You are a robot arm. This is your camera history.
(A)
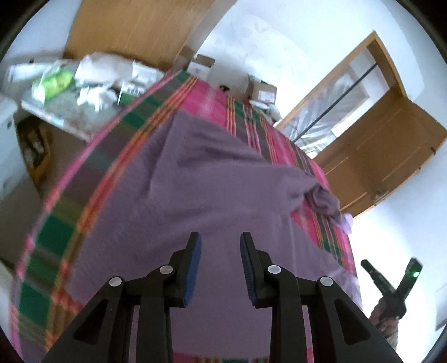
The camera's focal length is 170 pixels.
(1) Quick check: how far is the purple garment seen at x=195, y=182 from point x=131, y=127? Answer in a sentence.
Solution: The purple garment seen at x=195, y=182 and point x=131, y=127 are 0.130 metres apart.
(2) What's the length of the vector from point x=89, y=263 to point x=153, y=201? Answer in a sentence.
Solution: The actual distance between point x=89, y=263 and point x=153, y=201 is close to 0.094 metres.
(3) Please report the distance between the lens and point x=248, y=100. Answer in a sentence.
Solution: The camera is separated from point x=248, y=100 by 1.170 metres.
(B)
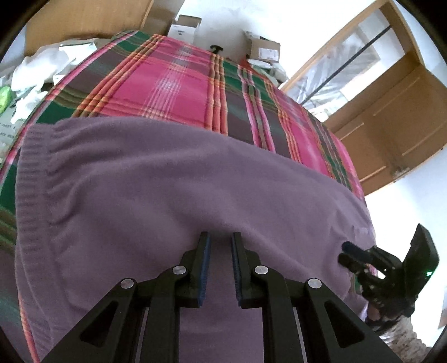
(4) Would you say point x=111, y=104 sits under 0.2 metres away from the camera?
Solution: yes
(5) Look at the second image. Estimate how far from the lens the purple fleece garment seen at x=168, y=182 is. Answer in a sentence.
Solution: The image puts the purple fleece garment seen at x=168, y=182 at a depth of 0.119 metres.
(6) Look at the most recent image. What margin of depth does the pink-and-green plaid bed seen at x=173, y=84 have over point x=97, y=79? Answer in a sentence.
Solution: Along the optical axis, the pink-and-green plaid bed seen at x=173, y=84 is offset behind point x=97, y=79 by 0.058 metres.
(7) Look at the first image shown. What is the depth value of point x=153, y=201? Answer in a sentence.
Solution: The estimated depth of point x=153, y=201 from the camera is 0.174 metres.
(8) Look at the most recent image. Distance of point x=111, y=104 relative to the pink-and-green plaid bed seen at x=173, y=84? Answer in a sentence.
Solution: The distance of the pink-and-green plaid bed seen at x=173, y=84 from point x=111, y=104 is about 0.092 metres.
